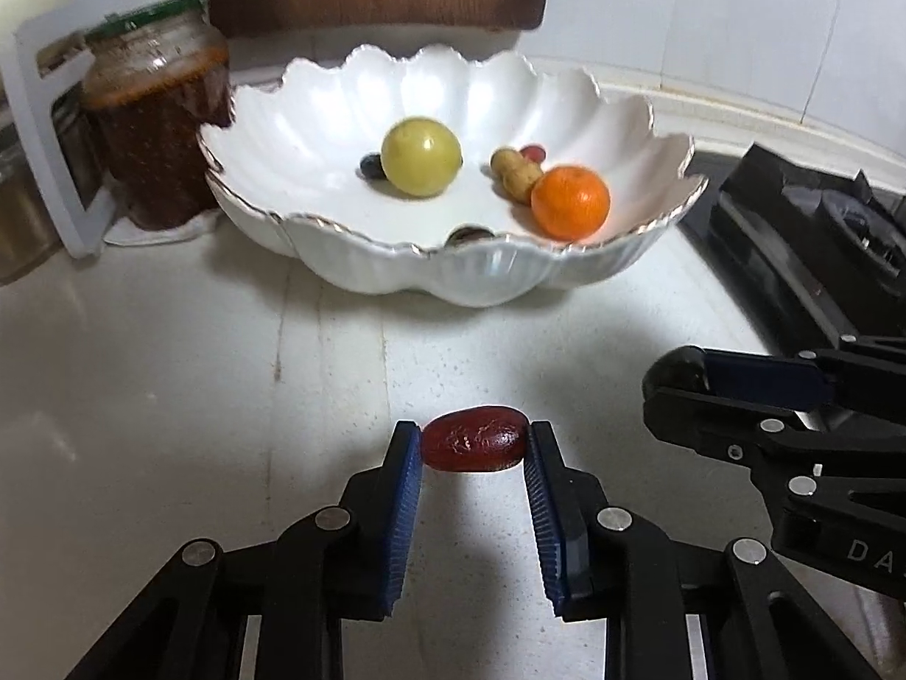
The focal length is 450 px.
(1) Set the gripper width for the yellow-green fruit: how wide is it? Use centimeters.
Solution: ~4.6 centimetres
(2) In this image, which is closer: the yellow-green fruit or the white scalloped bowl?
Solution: The white scalloped bowl
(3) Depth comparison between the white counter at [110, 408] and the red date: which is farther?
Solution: The white counter
